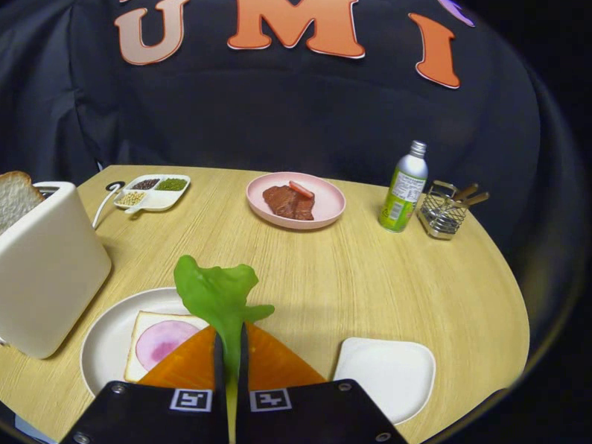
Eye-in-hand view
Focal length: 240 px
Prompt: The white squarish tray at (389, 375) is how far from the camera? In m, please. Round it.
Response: The depth is 0.22 metres.

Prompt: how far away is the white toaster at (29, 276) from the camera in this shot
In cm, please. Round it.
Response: 12 centimetres from the camera.

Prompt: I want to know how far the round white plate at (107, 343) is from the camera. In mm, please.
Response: The camera is 179 millimetres from the round white plate at (107, 343).

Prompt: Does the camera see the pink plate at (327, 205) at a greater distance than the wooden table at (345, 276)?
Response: yes

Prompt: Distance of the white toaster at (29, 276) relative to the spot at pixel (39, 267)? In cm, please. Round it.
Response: I get 2 centimetres.

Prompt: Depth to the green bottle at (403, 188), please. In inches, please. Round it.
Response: Roughly 17 inches.

